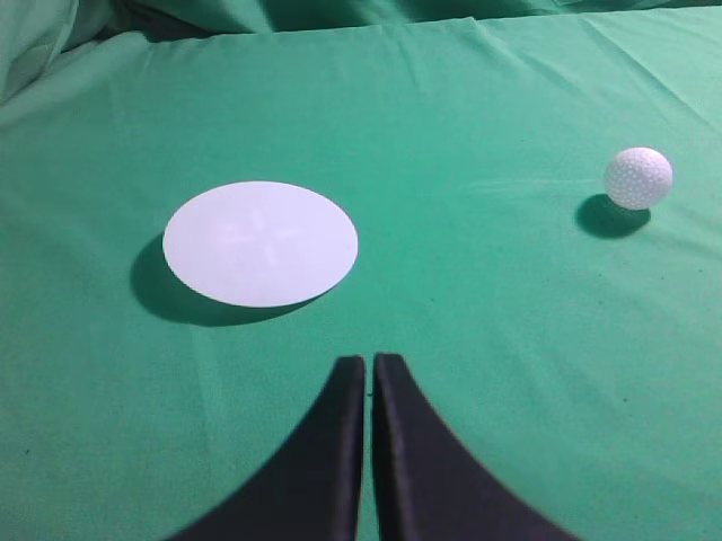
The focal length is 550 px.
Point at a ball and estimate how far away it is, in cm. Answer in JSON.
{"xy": [637, 178], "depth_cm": 35.2}
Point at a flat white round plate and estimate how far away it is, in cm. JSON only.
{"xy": [262, 244], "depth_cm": 35.0}
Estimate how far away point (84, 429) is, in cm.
25.8
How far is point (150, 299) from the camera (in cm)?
32.3
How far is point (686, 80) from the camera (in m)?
0.534
